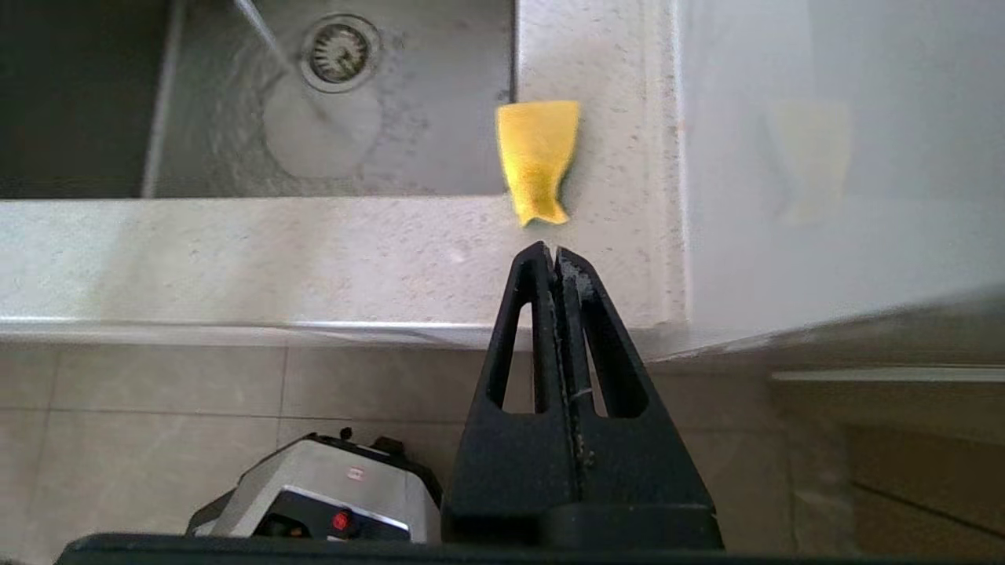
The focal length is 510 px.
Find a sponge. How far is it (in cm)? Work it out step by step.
Pixel: (536, 157)
Edge pixels: (538, 101), (538, 220)
Apparent size = 220 - 101 = 119 px
True size ≈ 9.4 cm
Depth = focal length × true size / apparent size = 510 × 9.4 / 119 = 40.3 cm
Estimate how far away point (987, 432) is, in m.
0.619
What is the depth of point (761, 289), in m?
0.237
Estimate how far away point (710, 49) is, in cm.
29.4
